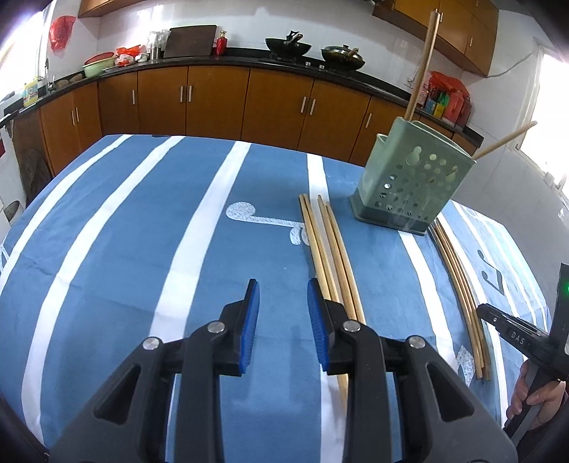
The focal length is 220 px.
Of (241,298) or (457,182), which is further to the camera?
(457,182)

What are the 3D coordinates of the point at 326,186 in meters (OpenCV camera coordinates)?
(0.064, -0.069, 0.320)

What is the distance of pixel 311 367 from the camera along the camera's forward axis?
139 mm

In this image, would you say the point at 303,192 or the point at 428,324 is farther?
the point at 303,192

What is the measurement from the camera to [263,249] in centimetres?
21.2

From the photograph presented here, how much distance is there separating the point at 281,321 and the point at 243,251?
76mm

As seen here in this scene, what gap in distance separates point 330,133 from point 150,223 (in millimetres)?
1350

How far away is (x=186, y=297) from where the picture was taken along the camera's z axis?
0.16 meters

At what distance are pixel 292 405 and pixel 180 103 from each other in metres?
1.50

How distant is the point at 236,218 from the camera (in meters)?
0.23

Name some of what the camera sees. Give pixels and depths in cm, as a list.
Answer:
- blue striped counter (124, 231): 18.8 cm
- green holder (412, 178): 22.4 cm

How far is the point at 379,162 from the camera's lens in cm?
23.1

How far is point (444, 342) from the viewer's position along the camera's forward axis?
0.540 feet

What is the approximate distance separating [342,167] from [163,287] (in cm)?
34.5

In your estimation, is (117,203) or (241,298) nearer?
(241,298)

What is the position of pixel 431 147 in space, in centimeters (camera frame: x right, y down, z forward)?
(16.4, -9.4, 19.0)

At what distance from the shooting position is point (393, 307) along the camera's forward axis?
19.0 cm

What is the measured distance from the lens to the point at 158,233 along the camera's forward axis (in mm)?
198
